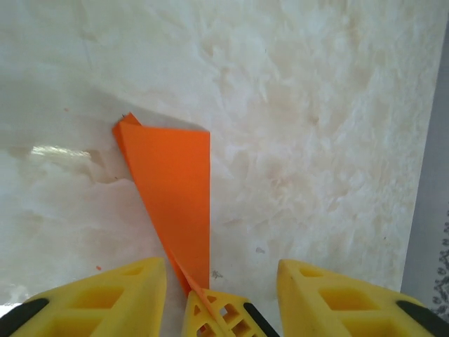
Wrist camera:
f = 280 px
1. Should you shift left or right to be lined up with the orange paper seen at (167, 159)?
left
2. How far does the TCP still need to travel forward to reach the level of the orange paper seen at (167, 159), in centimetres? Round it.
11
